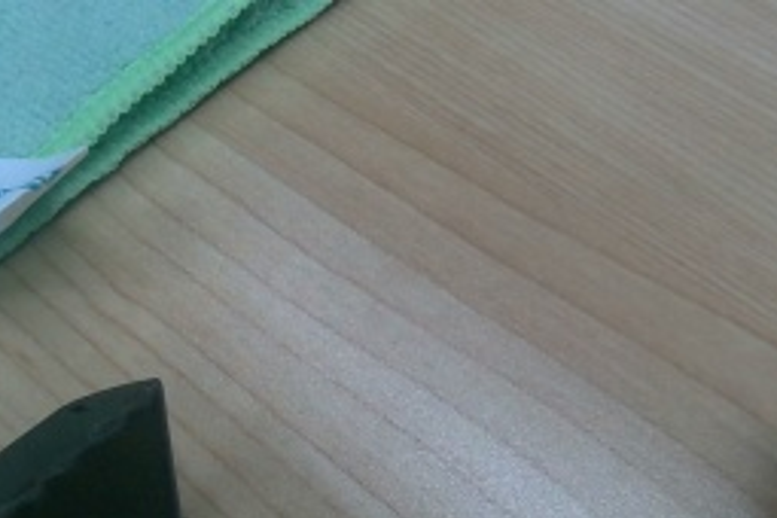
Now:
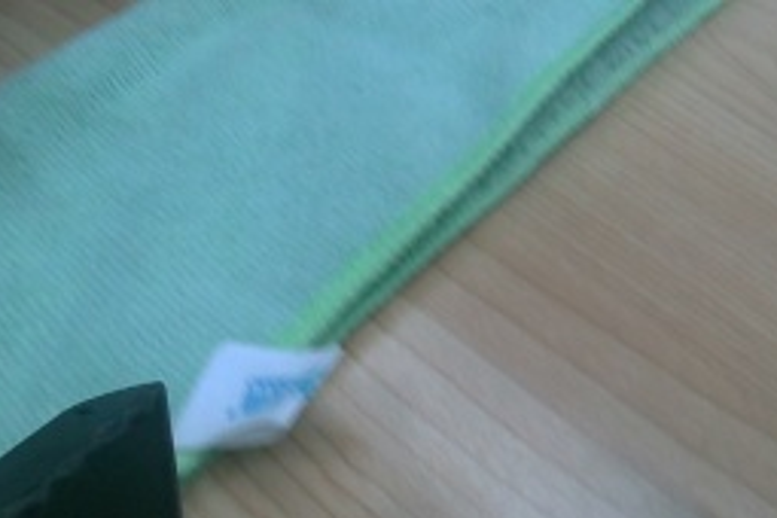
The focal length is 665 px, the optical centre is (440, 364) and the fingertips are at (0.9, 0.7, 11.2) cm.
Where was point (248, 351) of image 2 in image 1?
out of view
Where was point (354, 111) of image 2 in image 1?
out of view
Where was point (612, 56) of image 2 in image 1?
out of view
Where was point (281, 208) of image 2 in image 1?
[44, 20]
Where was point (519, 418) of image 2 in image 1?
[311, 236]
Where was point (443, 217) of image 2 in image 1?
[232, 31]
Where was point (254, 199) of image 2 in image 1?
[11, 12]
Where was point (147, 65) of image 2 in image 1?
out of view
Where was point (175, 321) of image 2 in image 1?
out of view
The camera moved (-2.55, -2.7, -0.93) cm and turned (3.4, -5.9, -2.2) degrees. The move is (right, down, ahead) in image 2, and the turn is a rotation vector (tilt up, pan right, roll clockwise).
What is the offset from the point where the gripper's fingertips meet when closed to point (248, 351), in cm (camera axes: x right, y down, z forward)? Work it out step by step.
Match in image 1: out of view, so can't triangulate
Depth ≈ 12.6 cm
Right of the camera = (x − centre x) × depth ÷ focal length = (248 − 440) × 12.6 ÷ 665 = -3.6 cm
Down from the camera = (y − centre y) × depth ÷ focal length = (351 − 364) × 12.6 ÷ 665 = -0.2 cm
Offset = (right, down, depth) − fingertips = (-3.6, -0.2, 12.6) − (0.9, 0.7, 11.2) = (-4.5, -0.9, 1.4) cm
If I closed now, would that point be between the fingertips? no
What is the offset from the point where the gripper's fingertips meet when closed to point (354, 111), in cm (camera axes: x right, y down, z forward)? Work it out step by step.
Match in image 1: out of view, so can't triangulate
Depth ≈ 16.4 cm
Right of the camera = (x − centre x) × depth ÷ focal length = (354 − 440) × 16.4 ÷ 665 = -2.1 cm
Down from the camera = (y − centre y) × depth ÷ focal length = (111 − 364) × 16.4 ÷ 665 = -6.2 cm
Offset = (right, down, depth) − fingertips = (-2.1, -6.2, 16.4) − (0.9, 0.7, 11.2) = (-3.0, -6.9, 5.2) cm
If I closed now, would that point be between the fingertips? no
